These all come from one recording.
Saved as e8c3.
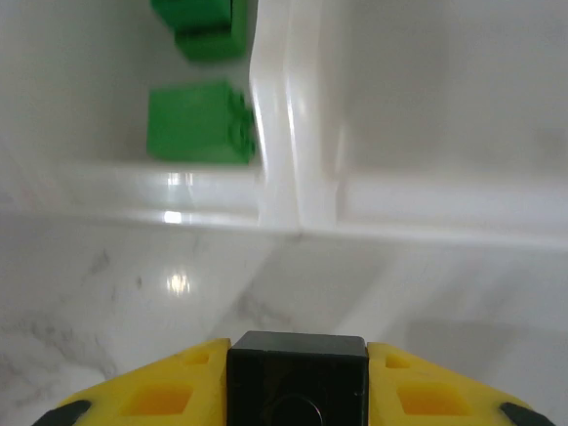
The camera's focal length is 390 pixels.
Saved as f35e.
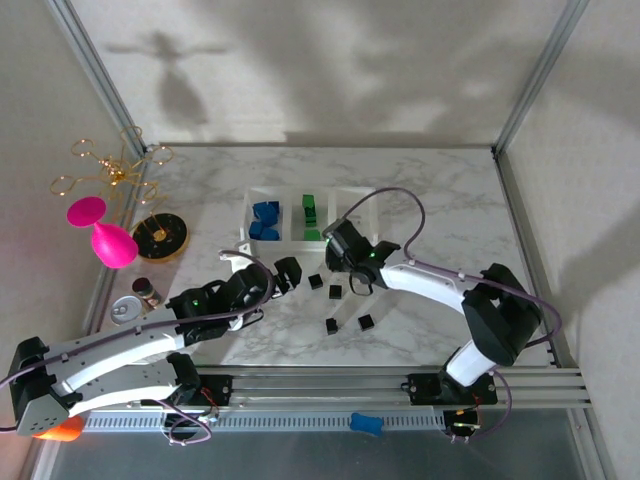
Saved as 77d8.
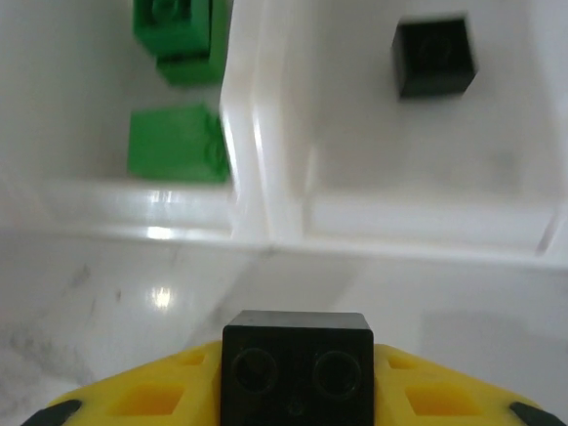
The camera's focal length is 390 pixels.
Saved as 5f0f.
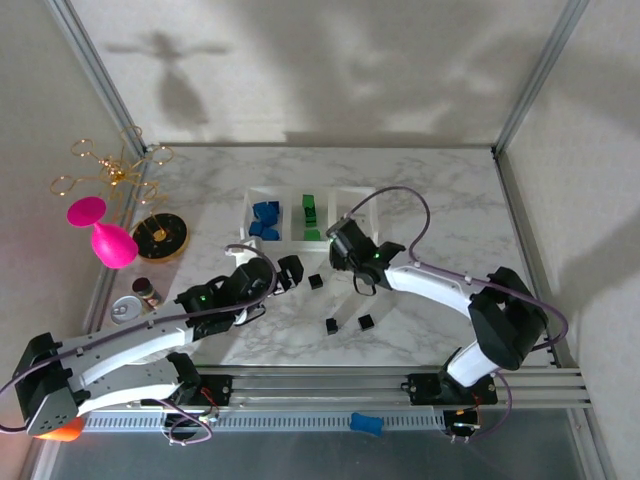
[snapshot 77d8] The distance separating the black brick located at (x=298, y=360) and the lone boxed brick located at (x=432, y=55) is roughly 6.1 in.
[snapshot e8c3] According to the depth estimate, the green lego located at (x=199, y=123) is 6.7 in from the camera.
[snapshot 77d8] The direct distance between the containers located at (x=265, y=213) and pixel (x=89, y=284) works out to 4.9 in.
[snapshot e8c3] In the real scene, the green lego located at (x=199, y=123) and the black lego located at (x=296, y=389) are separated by 4.8 in, point to point.
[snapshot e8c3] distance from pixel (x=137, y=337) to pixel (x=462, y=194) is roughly 6.5 in
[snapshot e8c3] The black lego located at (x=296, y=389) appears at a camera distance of 3.3 in.
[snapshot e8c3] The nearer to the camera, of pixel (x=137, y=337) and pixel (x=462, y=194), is pixel (x=462, y=194).
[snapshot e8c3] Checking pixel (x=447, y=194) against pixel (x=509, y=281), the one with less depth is pixel (x=447, y=194).
